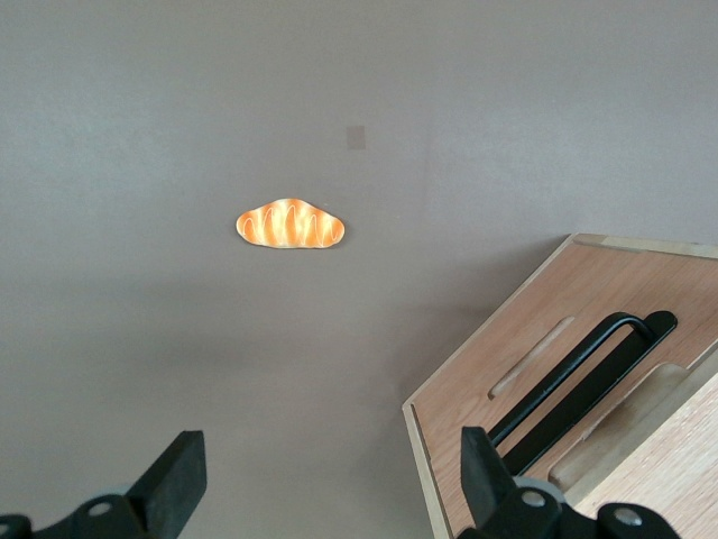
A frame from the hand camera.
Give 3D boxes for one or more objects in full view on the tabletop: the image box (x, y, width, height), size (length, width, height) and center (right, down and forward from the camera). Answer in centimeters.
- orange croissant: [237, 199, 107, 49], [13.5, 5.7, 2.6], [-8.7, -6.0, 56.2] cm

